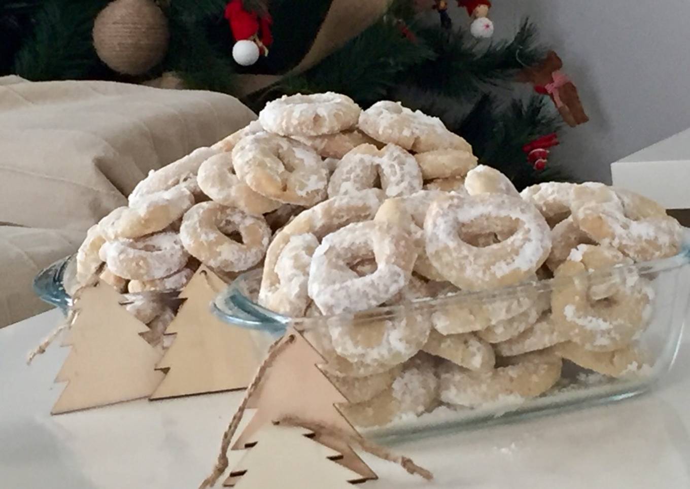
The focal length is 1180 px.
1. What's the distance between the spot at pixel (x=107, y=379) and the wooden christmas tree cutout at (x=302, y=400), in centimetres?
18 cm
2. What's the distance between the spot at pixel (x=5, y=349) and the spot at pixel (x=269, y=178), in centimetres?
25 cm
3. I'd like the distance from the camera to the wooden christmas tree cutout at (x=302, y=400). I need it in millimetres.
583 mm
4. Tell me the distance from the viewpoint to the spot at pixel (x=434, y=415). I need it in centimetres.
61 cm
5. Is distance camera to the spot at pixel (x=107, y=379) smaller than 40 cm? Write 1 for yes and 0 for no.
0
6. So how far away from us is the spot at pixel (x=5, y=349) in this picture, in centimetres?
81 cm
